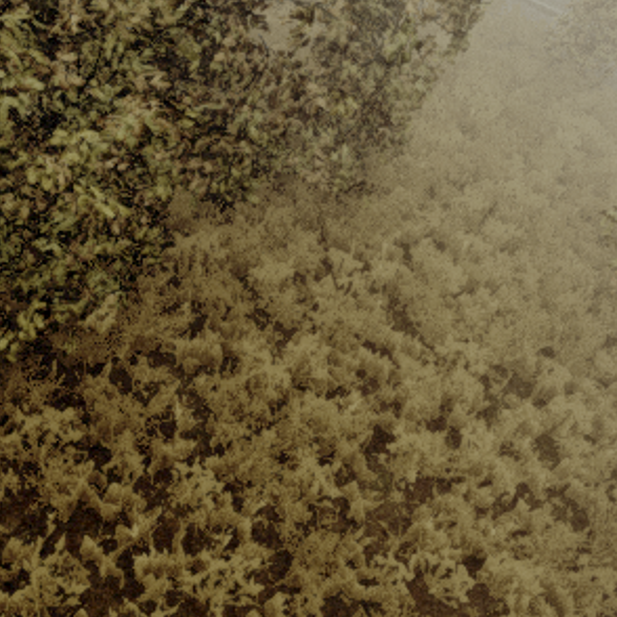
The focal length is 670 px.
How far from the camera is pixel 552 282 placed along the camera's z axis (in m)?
8.93

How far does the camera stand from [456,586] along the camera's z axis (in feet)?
19.5

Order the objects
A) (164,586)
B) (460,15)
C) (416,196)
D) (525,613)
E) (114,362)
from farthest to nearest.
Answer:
(416,196)
(460,15)
(114,362)
(525,613)
(164,586)

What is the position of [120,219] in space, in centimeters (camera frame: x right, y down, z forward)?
(-145, -70, 506)

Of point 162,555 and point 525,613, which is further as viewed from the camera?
point 525,613

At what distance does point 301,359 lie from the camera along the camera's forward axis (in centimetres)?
711

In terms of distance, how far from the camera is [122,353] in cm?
657

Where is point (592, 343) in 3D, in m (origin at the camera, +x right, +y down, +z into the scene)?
(3.33, 0.36, 8.12)

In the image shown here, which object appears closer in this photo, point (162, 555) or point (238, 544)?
point (162, 555)

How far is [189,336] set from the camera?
728cm

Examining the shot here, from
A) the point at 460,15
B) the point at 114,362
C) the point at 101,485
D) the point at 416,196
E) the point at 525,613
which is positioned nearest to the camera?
the point at 101,485

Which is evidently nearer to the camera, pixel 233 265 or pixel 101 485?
pixel 101 485

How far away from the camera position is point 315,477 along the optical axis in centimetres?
607

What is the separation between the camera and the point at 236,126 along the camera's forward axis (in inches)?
239

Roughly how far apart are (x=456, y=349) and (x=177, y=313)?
309cm

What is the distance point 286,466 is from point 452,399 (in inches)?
91.9

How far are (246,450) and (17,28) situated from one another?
3.96 metres

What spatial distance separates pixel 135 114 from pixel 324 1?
2426 millimetres

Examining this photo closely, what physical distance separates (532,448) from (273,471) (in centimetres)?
303

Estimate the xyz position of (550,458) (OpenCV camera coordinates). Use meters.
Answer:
(2.61, 1.58, 7.61)

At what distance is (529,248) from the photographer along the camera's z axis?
31.7 ft

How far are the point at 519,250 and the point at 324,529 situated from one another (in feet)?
17.5

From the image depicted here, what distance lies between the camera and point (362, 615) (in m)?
5.91
